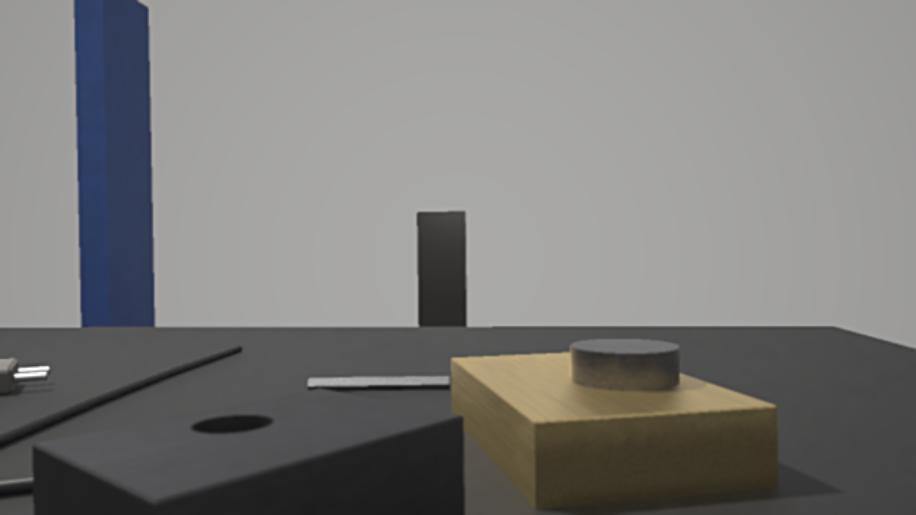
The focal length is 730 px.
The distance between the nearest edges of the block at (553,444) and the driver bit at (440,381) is 0.052 meters.
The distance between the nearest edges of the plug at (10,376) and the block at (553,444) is 0.221 meters.
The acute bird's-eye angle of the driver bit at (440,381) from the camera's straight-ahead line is 90°.
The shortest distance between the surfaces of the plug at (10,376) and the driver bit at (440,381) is 0.138 meters.
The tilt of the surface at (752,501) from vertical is 90°.
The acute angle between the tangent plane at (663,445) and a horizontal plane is 90°.
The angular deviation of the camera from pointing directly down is 89°.
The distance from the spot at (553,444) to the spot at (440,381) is 0.171 meters.
